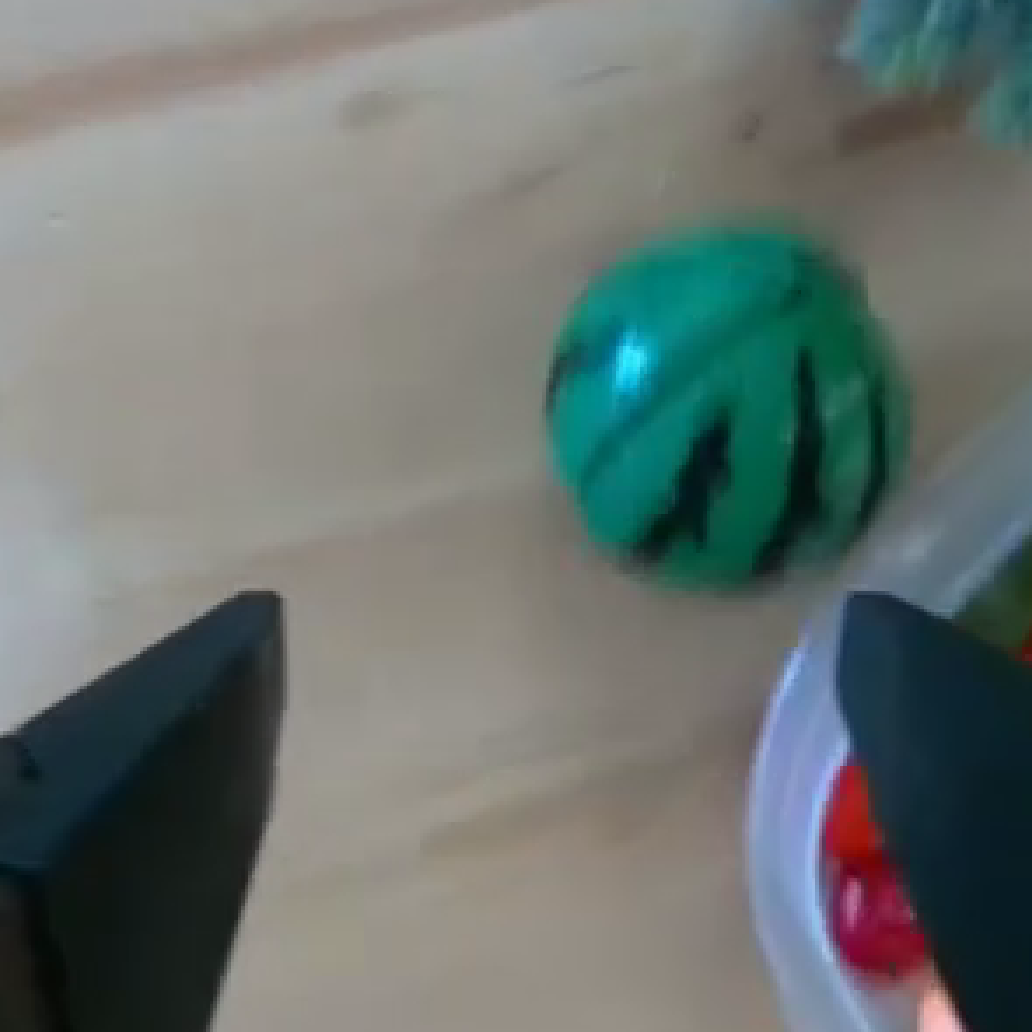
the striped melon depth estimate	19 centimeters
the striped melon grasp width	6 centimeters
